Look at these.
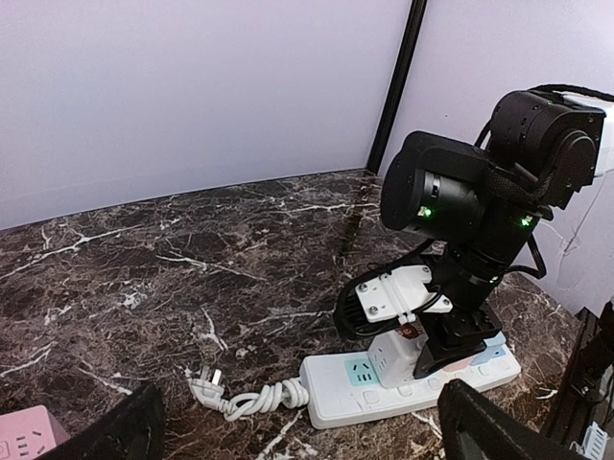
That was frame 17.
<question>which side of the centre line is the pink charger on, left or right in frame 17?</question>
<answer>left</answer>
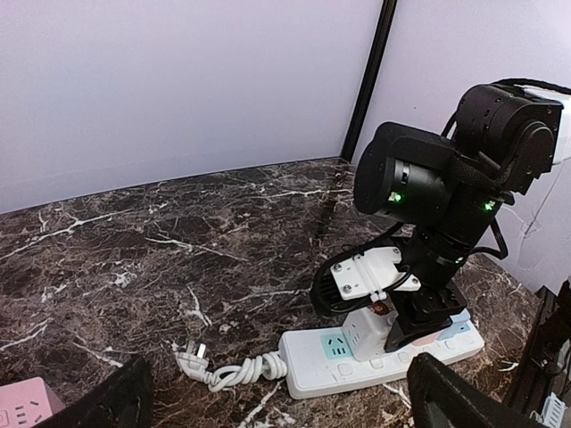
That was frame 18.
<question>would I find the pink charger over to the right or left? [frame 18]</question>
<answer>left</answer>
